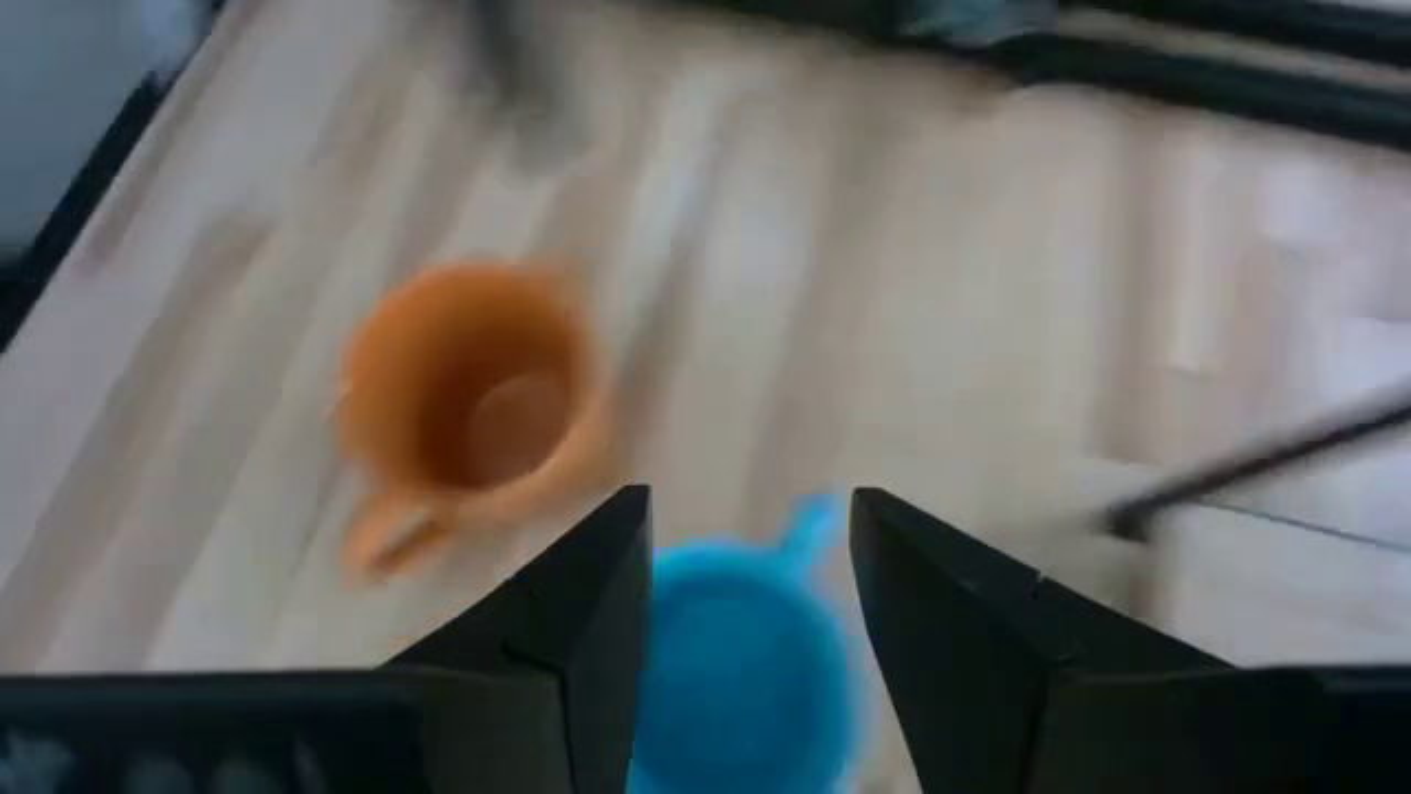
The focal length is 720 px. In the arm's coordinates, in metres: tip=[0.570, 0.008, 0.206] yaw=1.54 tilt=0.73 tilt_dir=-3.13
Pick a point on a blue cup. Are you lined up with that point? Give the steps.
Blue cup: pixel (741, 660)
Going straight down, the gripper lands at: (748, 619)
Error right in the picture ≈ -0.004 m
Error up in the picture ≈ -0.016 m
Picture right, in the arm's axes = (cos(yaw), sin(yaw)) = (cos(1.54), sin(1.54)) = (0.031, 1.000)
Picture up, in the arm's axes = (-sin(yaw), cos(yaw)) = (-1.000, 0.031)
Move = error right · picture right + error up · picture up = -0.004 · (0.031, 1.000) + (-0.016) · (-1.000, 0.031) = (0.016, -0.004) m
Target = tip + move = (0.570, 0.008) + (0.016, -0.004) = (0.586, 0.004) m
Length of the move = √(0.016² + (-0.004)²) = 0.016 m
Lined up (within 0.02 m)? 0.016 < 0.02, so yes
